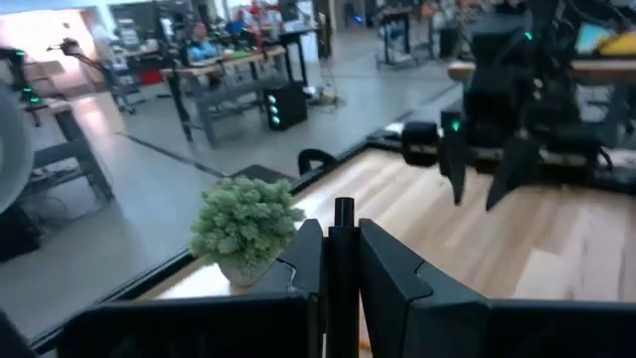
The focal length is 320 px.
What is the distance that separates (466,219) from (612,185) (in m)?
0.25

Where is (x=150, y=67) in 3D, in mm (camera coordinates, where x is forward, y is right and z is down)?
(4964, -2635, -1779)

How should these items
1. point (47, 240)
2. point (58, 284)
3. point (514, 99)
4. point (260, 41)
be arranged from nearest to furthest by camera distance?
point (514, 99), point (58, 284), point (47, 240), point (260, 41)

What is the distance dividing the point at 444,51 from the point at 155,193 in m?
5.30

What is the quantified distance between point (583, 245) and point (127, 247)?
240.6 centimetres

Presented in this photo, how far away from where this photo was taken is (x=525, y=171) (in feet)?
0.99

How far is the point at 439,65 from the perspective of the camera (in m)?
5.48

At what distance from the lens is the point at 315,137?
3439 millimetres

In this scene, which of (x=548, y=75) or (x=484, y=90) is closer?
(x=484, y=90)

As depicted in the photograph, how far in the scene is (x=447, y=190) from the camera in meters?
0.60

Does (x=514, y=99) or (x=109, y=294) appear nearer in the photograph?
(x=514, y=99)

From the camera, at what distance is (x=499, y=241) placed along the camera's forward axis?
0.46 metres

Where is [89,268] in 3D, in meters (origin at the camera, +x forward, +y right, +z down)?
(1.998, -1.444, 0.548)

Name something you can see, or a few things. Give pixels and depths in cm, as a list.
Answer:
- dark pen (342, 268): 9.6 cm

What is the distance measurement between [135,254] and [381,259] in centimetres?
237.1

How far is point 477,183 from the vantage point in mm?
610

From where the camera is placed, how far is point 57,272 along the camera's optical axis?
201.3 centimetres

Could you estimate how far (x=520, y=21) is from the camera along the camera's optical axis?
0.32 m
